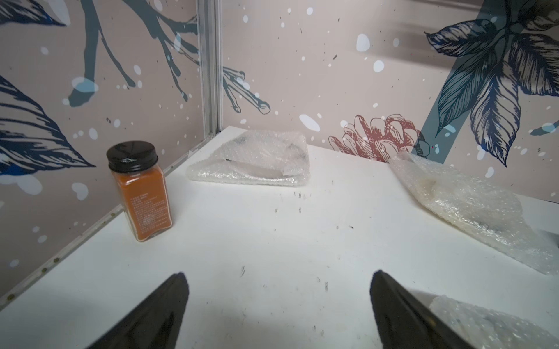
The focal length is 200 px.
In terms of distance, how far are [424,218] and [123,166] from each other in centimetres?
45.3

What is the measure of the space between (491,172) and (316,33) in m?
0.56

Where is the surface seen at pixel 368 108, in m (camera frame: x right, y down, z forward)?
(0.229, -0.150, 0.498)

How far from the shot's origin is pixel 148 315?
2.66 inches

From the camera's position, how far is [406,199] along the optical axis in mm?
391

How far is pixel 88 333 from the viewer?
0.559ft

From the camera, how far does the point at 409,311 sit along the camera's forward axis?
72 millimetres

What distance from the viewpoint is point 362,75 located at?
0.47 meters

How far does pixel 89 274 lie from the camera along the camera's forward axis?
0.676 ft

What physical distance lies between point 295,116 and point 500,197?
1.456ft

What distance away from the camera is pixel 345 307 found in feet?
0.70

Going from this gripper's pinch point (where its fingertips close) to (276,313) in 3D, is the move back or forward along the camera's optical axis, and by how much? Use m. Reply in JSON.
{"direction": "forward", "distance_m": 0.106}

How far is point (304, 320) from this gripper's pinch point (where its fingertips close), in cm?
14.1

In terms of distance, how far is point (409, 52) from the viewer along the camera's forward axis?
1.422 feet

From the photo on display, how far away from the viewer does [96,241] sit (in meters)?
0.23

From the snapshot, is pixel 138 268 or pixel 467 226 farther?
pixel 467 226

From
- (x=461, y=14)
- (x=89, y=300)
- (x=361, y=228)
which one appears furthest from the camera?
(x=461, y=14)

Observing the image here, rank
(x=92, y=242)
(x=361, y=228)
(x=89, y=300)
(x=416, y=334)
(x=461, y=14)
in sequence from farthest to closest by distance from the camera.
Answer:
(x=461, y=14) > (x=361, y=228) > (x=92, y=242) > (x=89, y=300) > (x=416, y=334)

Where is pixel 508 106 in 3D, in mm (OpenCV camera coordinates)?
(521, -139, 443)

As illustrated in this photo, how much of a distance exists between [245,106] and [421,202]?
46.5cm

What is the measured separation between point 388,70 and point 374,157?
0.668ft

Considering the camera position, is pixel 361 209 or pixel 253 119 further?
pixel 253 119

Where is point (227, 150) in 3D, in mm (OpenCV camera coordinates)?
(-97, -38, 375)

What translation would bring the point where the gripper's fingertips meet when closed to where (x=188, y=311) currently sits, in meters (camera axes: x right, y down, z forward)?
(-0.088, 0.078, 0.097)

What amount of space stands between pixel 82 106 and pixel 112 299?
233mm

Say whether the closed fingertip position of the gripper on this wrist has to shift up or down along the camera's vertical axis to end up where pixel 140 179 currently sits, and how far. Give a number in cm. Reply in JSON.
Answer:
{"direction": "up", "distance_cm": 4.3}
